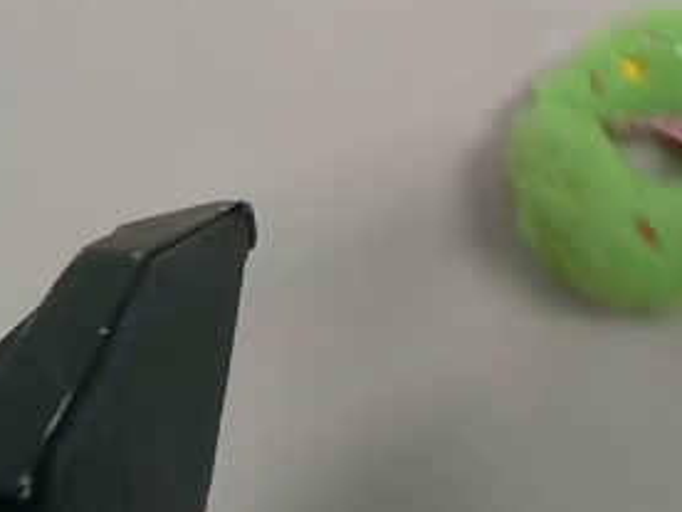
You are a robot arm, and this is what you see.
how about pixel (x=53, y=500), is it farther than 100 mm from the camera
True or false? False.
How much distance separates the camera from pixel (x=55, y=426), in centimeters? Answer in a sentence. Pixel (x=55, y=426) is at a depth of 6.6 cm.
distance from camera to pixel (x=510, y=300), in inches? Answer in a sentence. The distance from the camera to pixel (x=510, y=300) is 7.6 in.
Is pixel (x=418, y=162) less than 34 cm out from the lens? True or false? True.
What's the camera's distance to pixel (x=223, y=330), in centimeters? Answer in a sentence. In this image, the depth of pixel (x=223, y=330) is roughly 9.8 cm.
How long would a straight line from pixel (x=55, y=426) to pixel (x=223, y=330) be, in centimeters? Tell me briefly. Straight-line distance, pixel (x=55, y=426) to pixel (x=223, y=330): 3.3 cm.
